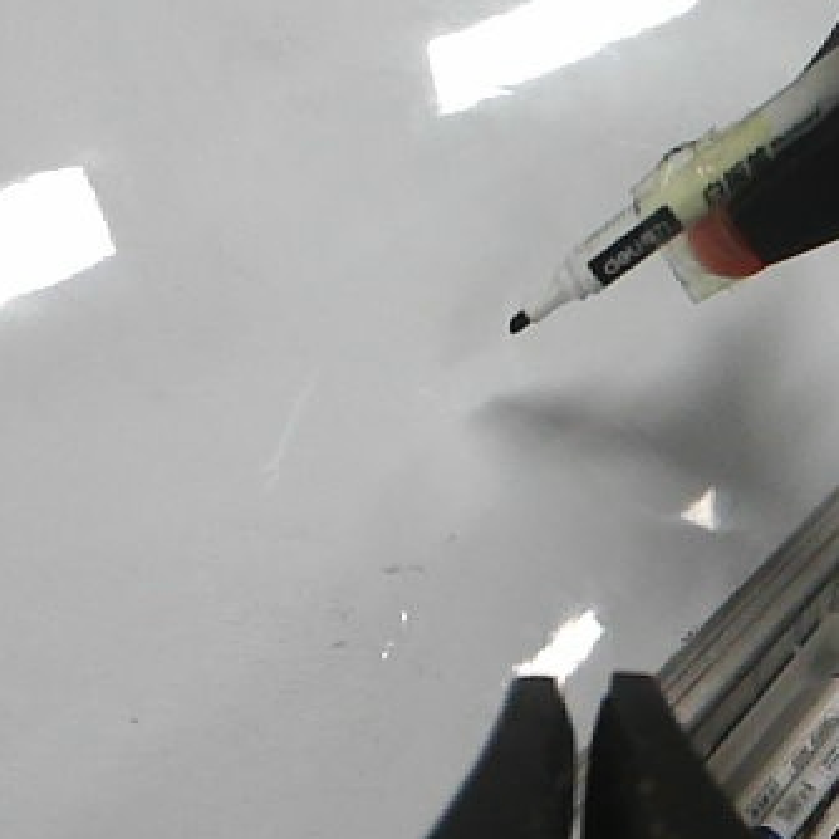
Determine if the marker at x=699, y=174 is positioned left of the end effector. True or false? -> false
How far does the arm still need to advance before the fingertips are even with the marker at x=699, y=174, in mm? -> 241
